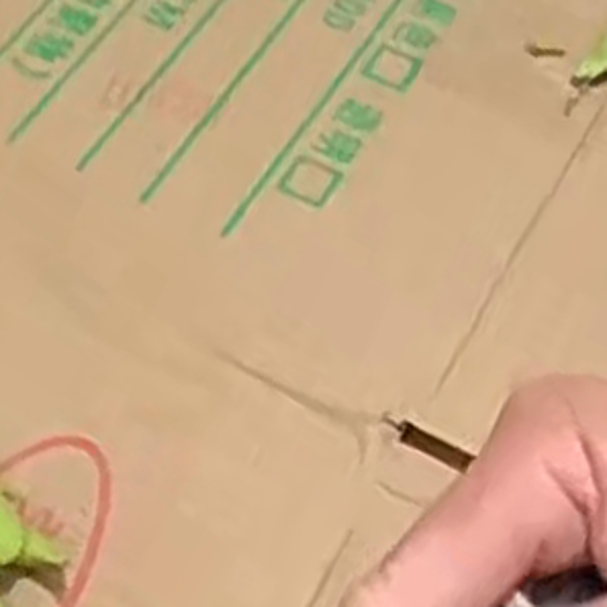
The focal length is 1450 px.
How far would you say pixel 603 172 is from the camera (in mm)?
389

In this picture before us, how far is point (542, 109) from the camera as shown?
397 millimetres

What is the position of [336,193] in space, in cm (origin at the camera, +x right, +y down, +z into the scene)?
(0.9, -2.9, 38.3)

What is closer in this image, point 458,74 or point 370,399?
point 370,399

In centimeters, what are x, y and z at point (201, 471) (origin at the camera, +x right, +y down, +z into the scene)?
(-2.4, 3.9, 34.6)

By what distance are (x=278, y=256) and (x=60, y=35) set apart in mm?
102

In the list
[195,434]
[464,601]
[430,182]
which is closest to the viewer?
[464,601]

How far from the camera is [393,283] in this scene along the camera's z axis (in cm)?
37.0

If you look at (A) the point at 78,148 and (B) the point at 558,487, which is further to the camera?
(A) the point at 78,148

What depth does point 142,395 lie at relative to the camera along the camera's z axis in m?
0.36

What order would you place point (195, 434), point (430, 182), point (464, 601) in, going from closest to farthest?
point (464, 601), point (195, 434), point (430, 182)

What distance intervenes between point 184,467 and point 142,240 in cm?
6.5

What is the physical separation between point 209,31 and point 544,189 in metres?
0.11

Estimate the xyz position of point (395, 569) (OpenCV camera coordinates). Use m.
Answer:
(0.016, 0.046, 0.257)

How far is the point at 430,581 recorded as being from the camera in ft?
0.83

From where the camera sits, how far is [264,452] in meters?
0.35

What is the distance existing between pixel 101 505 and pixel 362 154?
116 millimetres

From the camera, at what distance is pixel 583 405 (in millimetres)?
262

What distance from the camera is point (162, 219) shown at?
0.38 m

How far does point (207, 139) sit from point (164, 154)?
13 millimetres

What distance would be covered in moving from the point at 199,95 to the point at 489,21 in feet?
0.28

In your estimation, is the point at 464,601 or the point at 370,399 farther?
the point at 370,399

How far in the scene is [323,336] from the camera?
36.1 cm
